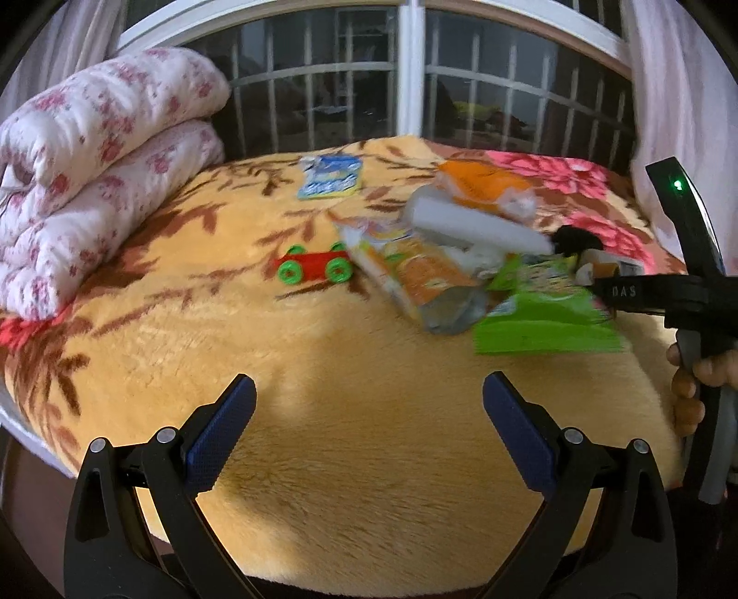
What's the z-distance of the yellow flowered blanket located at (369, 437) from the camera (m)? Digits only.

0.117

Compute the depth of the blue packet in camera coordinates. Give it in m. Digits only.

0.340

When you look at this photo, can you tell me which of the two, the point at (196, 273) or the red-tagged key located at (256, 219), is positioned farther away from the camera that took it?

red-tagged key not visible

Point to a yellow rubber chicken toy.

can't see any yellow rubber chicken toy

